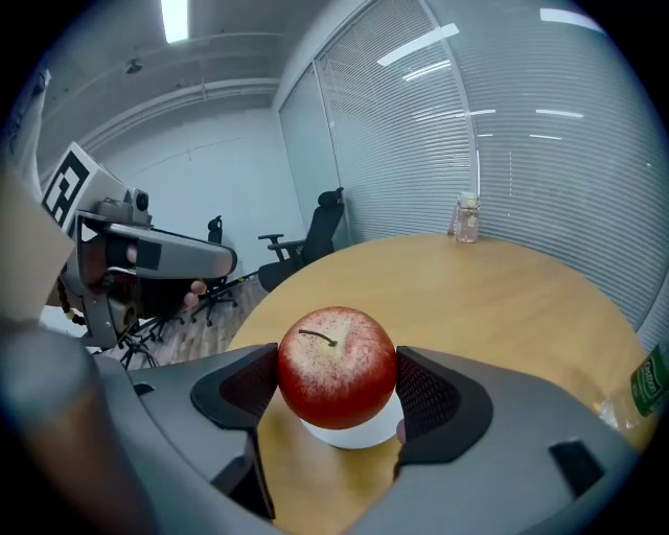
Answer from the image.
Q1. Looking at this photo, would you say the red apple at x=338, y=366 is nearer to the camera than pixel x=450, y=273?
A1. yes

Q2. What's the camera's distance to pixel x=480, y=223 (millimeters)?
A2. 570 mm

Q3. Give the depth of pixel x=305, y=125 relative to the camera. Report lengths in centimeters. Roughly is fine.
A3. 127 cm

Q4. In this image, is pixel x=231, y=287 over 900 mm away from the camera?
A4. yes

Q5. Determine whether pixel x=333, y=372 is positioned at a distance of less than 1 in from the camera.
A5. no

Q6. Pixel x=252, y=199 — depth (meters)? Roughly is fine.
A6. 1.86 m

